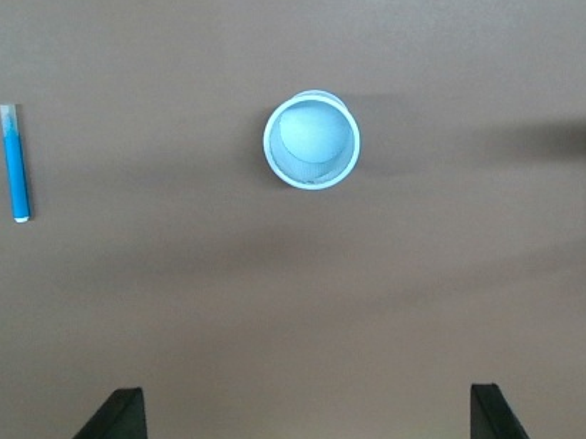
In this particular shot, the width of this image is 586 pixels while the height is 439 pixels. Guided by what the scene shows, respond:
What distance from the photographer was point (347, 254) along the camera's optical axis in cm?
64.2

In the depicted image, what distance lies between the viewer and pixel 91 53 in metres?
0.602

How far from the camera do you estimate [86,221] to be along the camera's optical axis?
0.657 m

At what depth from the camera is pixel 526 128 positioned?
0.584 m

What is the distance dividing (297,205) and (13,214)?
0.326 metres

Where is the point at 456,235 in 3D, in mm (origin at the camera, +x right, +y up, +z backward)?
(189, -19, -624)

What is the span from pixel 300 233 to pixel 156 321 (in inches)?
8.16

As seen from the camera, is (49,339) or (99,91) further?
(49,339)

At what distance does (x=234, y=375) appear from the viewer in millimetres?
698

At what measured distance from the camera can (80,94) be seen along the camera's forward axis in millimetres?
615

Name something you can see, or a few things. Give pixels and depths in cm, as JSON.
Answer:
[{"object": "blue cup", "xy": [311, 140], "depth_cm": 59.9}]

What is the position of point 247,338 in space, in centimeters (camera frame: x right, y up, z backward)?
(-5.4, -14.3, -68.2)

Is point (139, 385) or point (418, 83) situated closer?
point (418, 83)

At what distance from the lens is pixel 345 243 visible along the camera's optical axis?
2.095 feet

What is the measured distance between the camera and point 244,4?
0.574 metres

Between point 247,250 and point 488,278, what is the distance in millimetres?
285

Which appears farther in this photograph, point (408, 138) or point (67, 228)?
point (67, 228)

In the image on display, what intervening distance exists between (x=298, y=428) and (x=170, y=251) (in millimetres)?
278
